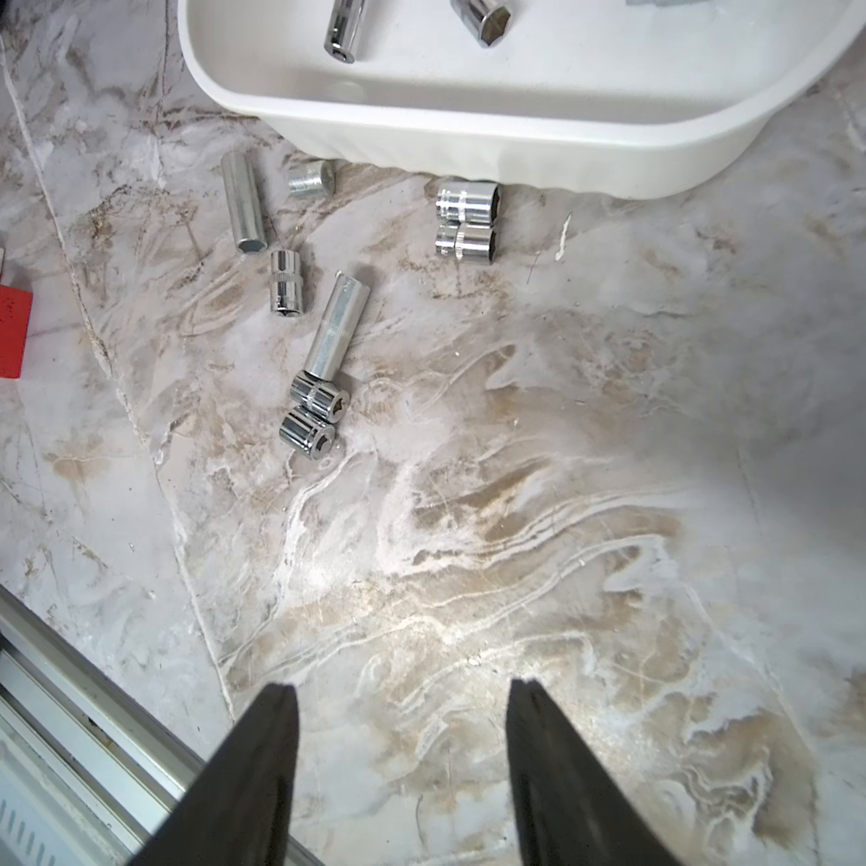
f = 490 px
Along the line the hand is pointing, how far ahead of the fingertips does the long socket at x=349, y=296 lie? 0.174 meters
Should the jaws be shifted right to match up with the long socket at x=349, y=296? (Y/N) N
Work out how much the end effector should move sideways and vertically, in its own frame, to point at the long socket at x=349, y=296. 0.029 meters left and 0.037 meters up
